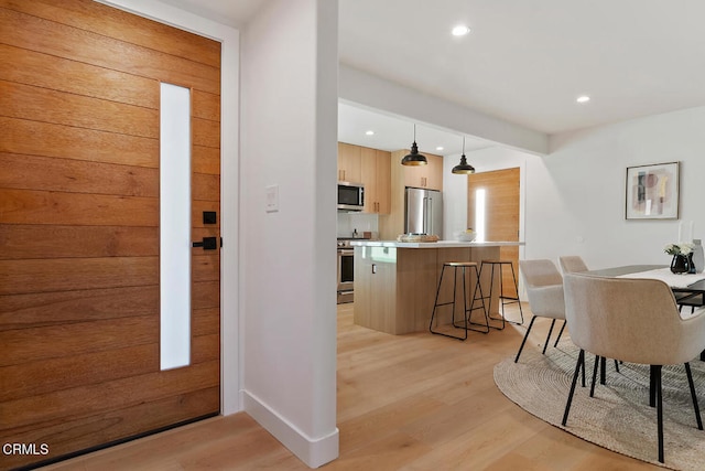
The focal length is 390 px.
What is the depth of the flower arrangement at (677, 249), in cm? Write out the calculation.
Endpoints: (663, 250), (694, 248)
Real size ≈ 22.0 cm
Size in pixels = sqrt((694 - 663)^2 + (250 - 248)^2) = 31 px
Distance = focal length * real size / size in pixels = 390 * 22.0 / 31 = 276.8 cm
